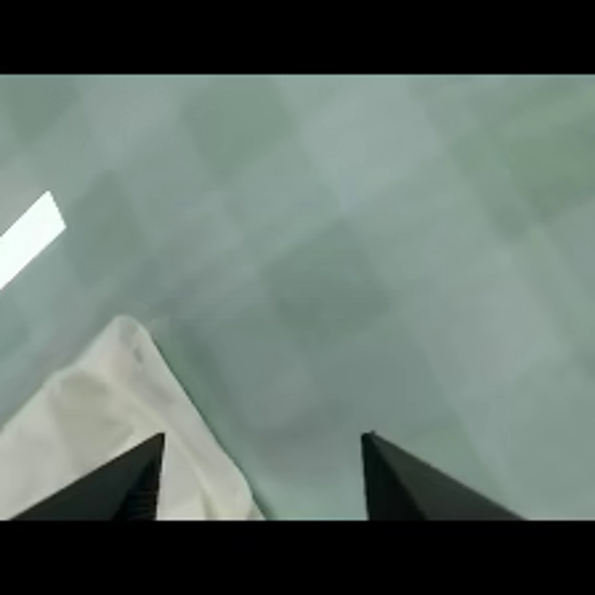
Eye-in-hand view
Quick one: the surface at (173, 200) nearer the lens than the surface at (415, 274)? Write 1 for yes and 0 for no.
0
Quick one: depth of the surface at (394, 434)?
Roughly 20.5cm.
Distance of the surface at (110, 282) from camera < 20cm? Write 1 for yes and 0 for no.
0
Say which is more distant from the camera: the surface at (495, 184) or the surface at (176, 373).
The surface at (176, 373).
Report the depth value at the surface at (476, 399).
Roughly 19.2cm.
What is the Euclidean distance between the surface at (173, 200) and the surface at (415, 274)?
Roughly 10.6cm.
